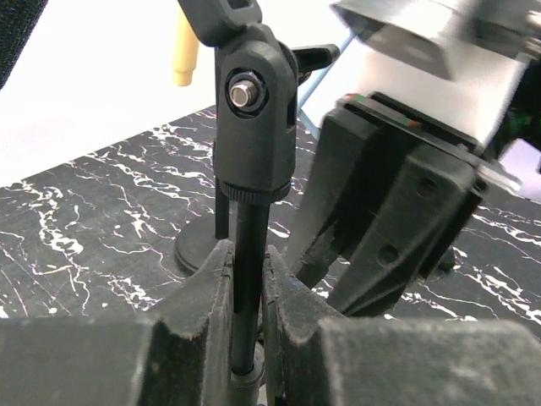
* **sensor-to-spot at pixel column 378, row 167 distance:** 16.1cm
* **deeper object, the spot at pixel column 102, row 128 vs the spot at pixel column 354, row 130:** The spot at pixel column 102, row 128
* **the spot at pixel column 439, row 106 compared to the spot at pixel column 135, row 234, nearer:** The spot at pixel column 439, row 106
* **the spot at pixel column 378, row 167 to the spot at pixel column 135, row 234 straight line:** 36.8cm
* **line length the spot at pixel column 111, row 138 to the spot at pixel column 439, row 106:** 61.7cm
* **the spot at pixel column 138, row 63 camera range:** 65.6cm
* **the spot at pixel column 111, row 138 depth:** 64.7cm
